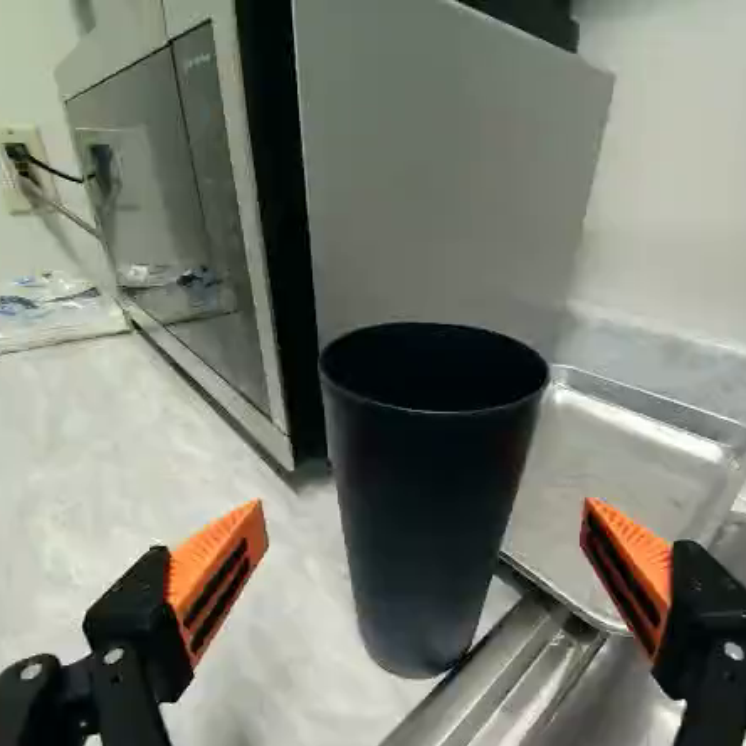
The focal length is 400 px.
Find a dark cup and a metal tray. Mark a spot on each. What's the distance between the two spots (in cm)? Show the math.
Dark cup: at (447, 399), depth ≈ 19.9 cm
Metal tray: at (671, 462), depth ≈ 38.2 cm
Offset in the image plane ≈ 23.4 cm
Depth offset = 38.2 - 19.9 = 18.3 cm
Distance = √(offset in the image plane² + depth offset²) = √(23.4² + 18.3²) = 29.7 cm
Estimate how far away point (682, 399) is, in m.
0.453
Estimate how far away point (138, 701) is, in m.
0.092
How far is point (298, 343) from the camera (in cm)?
25.4
